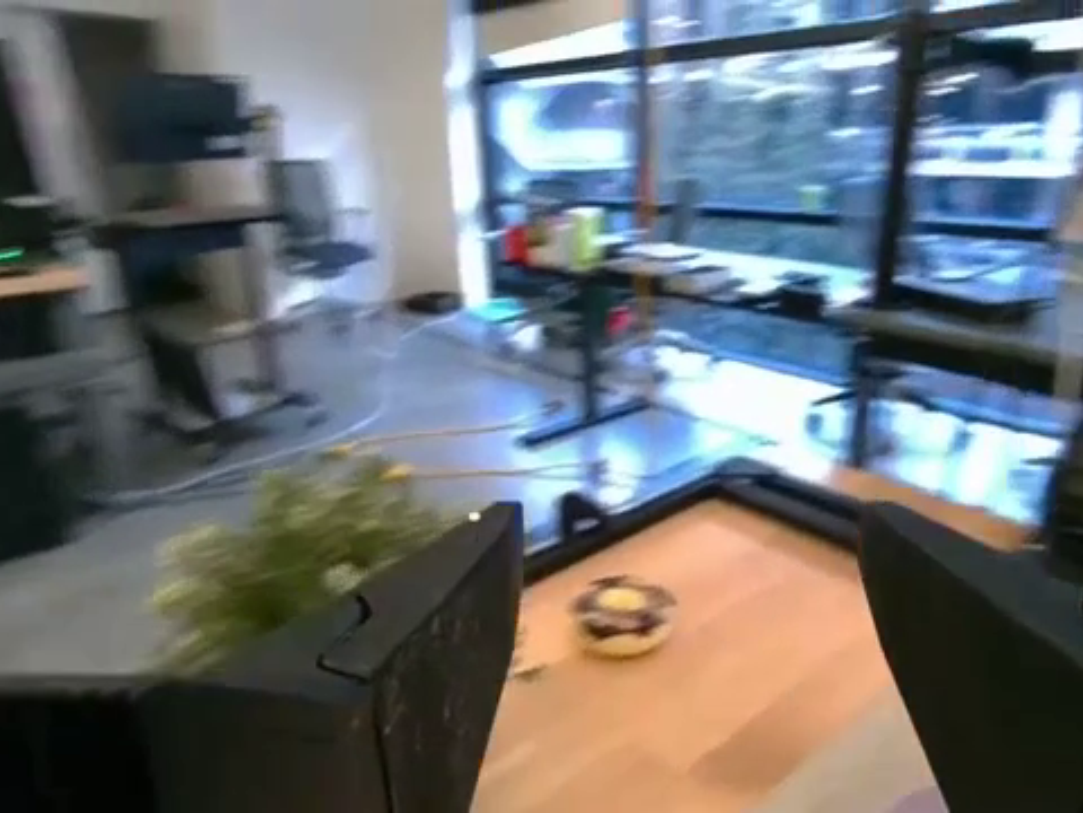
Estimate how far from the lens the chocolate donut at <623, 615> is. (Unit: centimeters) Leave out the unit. 60
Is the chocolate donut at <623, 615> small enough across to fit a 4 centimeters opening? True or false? False
